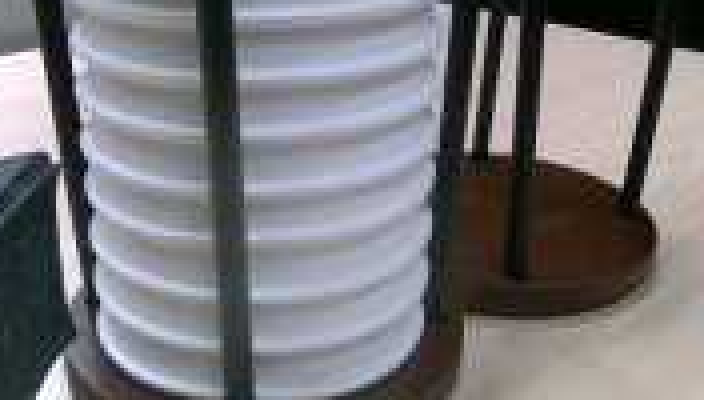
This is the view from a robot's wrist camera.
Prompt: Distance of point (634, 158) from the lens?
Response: About 295 mm.

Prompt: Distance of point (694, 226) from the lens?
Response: About 325 mm.

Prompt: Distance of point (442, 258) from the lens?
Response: About 230 mm.

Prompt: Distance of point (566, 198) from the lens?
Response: About 314 mm.

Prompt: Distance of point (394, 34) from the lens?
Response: About 178 mm.

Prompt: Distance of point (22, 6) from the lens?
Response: About 1537 mm.

